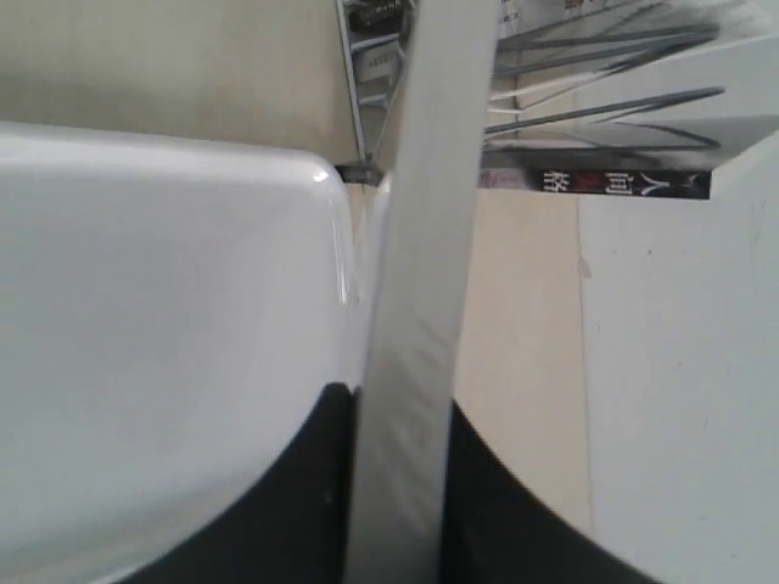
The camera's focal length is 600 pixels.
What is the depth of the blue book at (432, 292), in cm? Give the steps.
True size: about 1.2 cm
Edges: (375, 287), (465, 296)
Size in pixels = sqrt((465 - 375)^2 + (296 - 287)^2) = 90 px
Depth = focal length * true size / size in pixels = 600 * 1.2 / 90 = 8.0 cm
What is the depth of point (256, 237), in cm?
32.8
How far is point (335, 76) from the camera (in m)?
0.38
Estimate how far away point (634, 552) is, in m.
0.55
